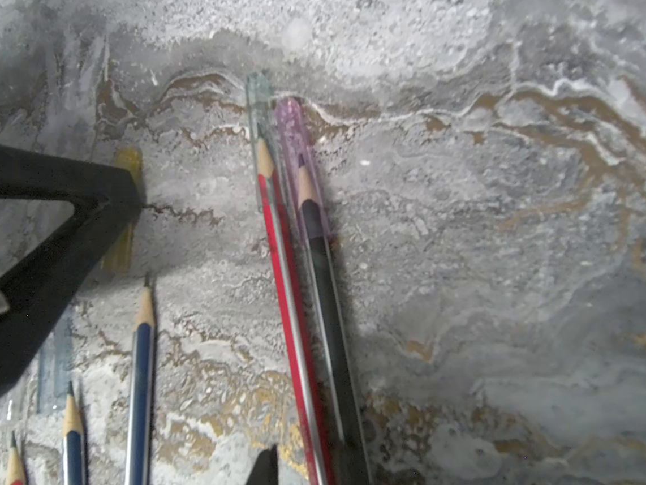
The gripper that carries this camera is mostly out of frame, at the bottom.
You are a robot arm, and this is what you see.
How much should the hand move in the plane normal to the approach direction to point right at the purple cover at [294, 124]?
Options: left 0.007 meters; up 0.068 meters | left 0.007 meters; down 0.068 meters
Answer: left 0.007 meters; up 0.068 meters
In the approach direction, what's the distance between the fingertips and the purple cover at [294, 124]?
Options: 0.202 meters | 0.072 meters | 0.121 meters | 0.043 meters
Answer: 0.072 meters
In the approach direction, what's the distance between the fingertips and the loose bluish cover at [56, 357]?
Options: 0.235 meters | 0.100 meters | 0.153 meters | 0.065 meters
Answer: 0.065 meters
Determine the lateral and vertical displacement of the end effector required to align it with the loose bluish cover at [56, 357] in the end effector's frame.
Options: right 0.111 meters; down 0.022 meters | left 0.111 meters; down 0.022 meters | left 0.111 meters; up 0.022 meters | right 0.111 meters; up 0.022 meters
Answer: left 0.111 meters; down 0.022 meters
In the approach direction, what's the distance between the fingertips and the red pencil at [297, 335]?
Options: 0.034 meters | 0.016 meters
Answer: 0.034 meters
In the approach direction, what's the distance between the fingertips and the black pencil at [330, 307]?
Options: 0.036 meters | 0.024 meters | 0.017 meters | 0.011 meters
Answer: 0.036 meters
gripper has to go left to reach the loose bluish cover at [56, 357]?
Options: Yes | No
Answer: Yes
